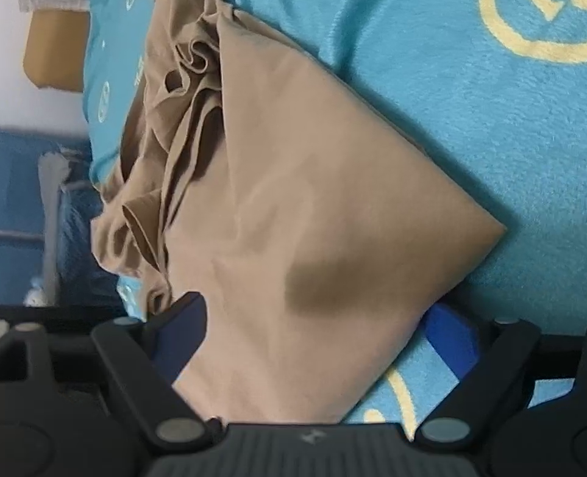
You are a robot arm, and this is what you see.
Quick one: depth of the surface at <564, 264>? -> The surface at <564, 264> sits about 11.9 cm away.
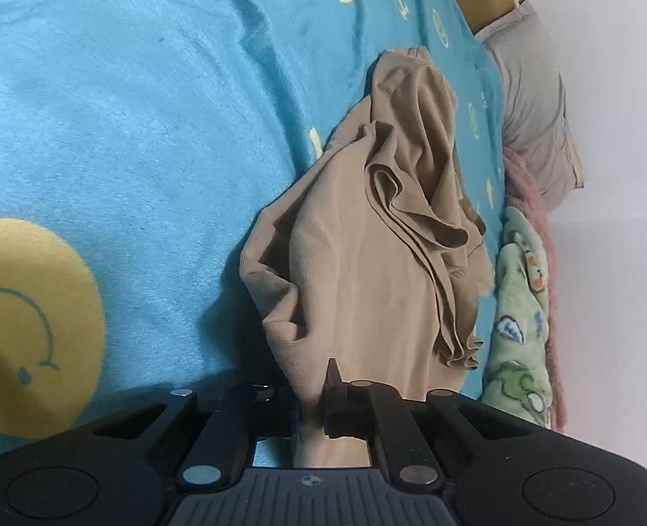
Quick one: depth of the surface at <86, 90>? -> The surface at <86, 90> sits about 10.1 cm away.
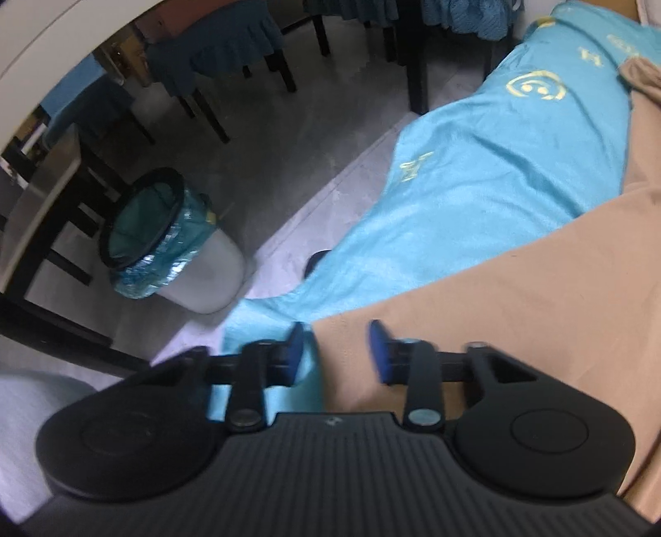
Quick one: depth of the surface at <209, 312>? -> The surface at <209, 312> sits about 69.3 cm away.
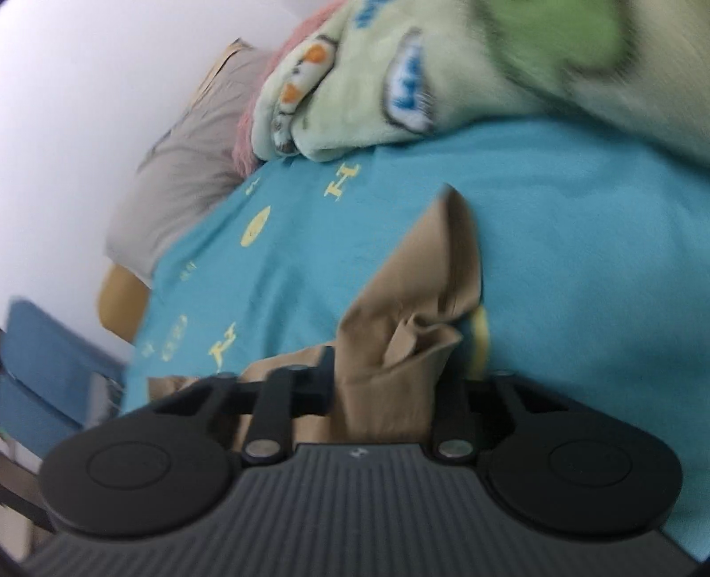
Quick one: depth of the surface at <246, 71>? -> The surface at <246, 71> sits about 68.2 cm away.
